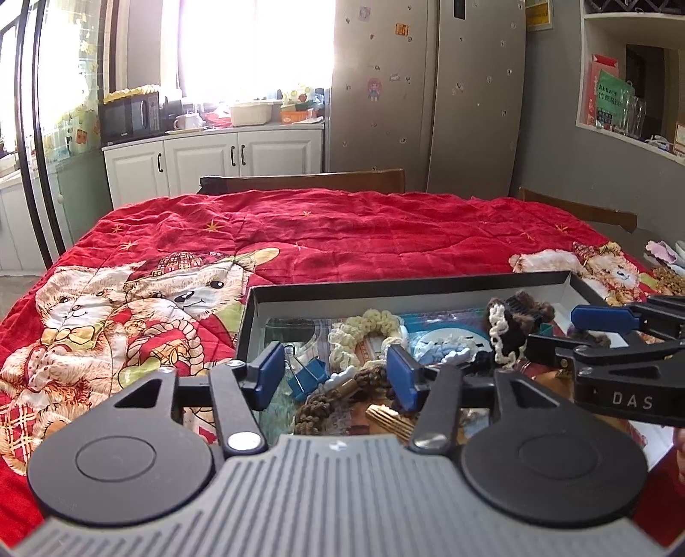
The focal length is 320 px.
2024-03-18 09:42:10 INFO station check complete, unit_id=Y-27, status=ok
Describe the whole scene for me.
A gripper with blue-tipped fingers reaches toward a dark-edged box of small items, including scrunchies and a binder clip, on a table with a red holiday cover. Another gripper part reaches in from the right. Behind the table are white cabinets, a bright window and a large refrigerator.
Of the blue binder clip seen at (308, 375) and the point at (383, 418), which is a longer way from the camera?
The blue binder clip seen at (308, 375).
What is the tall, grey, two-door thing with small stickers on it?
A refrigerator
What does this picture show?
It shows a gripper in front of an open box of small items on a table with a red, bear-patterned cover in a kitchen area.
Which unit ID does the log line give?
The log line gives the unit ID Y-27.
Please report the distance between the lens and the steel refrigerator seen at (428, 94). (Unit: centimetres)
116.7cm.
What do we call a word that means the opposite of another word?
A word that means the opposite of another is called an antonym.
